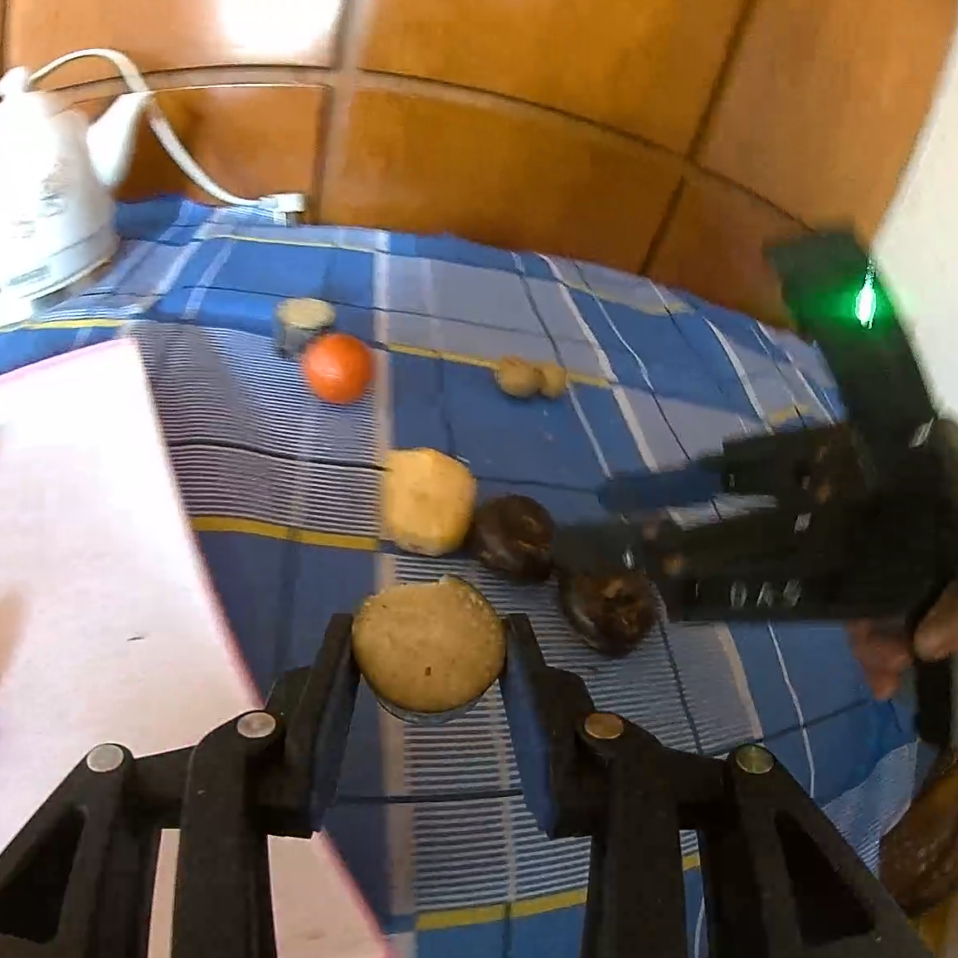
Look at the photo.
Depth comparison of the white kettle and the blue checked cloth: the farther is the white kettle.
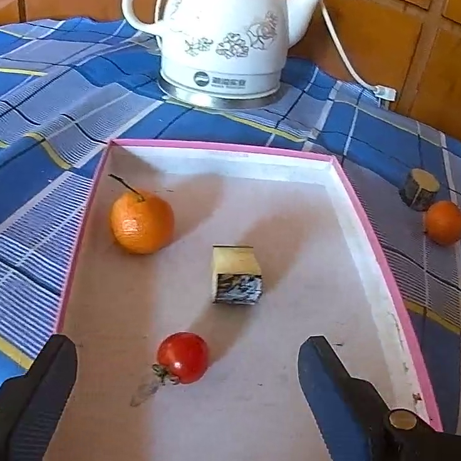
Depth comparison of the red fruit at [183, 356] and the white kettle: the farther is the white kettle.
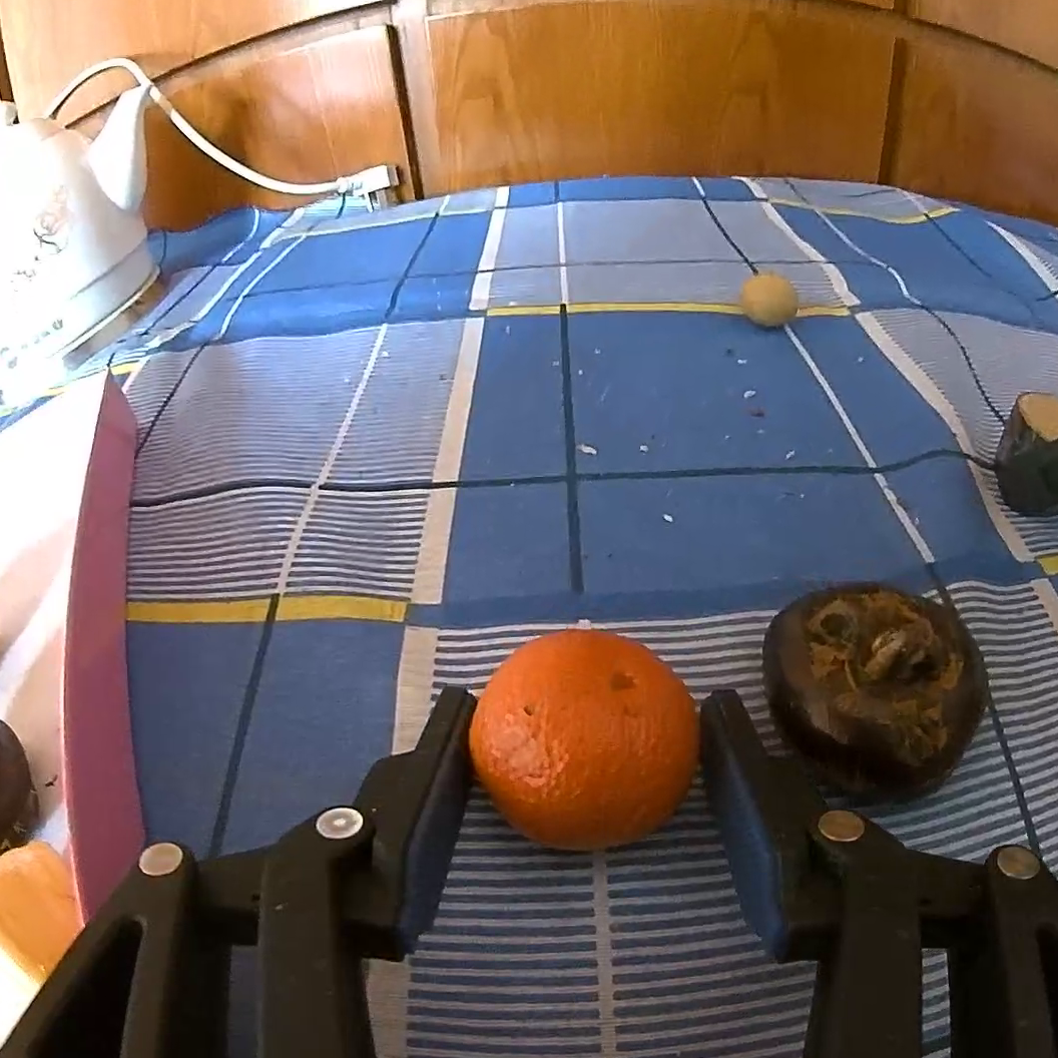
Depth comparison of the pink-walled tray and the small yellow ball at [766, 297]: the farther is the small yellow ball.
